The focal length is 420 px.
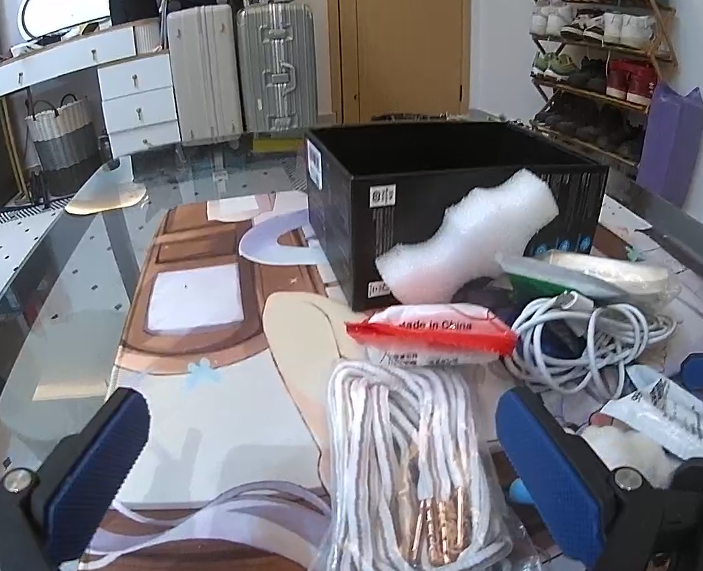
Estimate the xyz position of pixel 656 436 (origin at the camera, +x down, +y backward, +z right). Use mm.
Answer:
(54, -110, 108)

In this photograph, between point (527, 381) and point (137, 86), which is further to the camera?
point (137, 86)

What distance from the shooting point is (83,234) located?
0.32 m

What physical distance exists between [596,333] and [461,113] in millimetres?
2736

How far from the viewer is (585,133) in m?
1.45

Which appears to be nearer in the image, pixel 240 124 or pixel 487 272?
pixel 487 272

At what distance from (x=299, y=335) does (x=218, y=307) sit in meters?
0.05

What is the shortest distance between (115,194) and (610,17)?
1.66 metres

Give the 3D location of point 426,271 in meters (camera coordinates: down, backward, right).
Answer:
(-0.006, -0.193, 0.035)

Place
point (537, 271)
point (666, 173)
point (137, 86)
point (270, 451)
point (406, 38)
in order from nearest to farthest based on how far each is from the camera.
1. point (270, 451)
2. point (537, 271)
3. point (666, 173)
4. point (137, 86)
5. point (406, 38)

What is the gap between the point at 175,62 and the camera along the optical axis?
1.50m

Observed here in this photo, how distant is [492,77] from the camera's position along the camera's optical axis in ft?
7.40

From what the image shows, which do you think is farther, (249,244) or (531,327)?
(249,244)

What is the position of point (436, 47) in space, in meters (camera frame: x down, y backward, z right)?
(-1.490, -2.273, 0.558)

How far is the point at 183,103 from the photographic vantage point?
1.62m

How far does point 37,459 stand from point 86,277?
0.16 m

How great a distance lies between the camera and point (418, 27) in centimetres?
217.0

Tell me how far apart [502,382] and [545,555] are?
8.7 cm

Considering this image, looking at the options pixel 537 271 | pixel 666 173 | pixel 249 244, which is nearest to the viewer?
pixel 537 271

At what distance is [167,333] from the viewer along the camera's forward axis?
0.21 metres

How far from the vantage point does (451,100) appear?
251.6 cm

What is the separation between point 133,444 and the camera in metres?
0.09

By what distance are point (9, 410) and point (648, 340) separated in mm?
328
